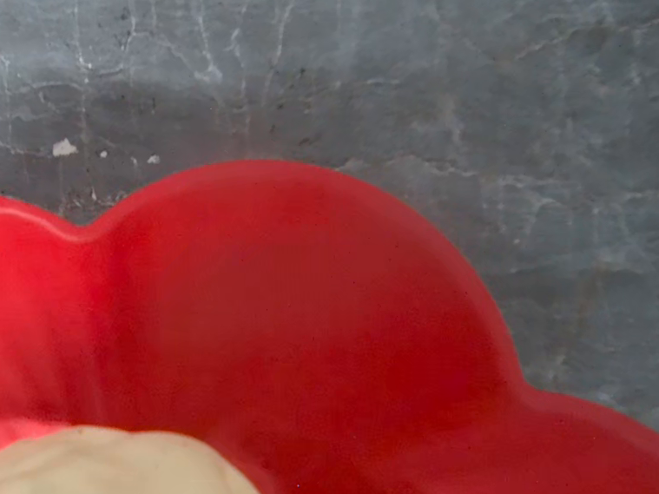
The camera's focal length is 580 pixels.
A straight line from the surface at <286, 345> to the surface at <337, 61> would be 8 cm long.
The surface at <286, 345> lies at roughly 14 cm from the camera.
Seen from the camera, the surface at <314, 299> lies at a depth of 13 cm.
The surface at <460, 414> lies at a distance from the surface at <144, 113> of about 11 cm.
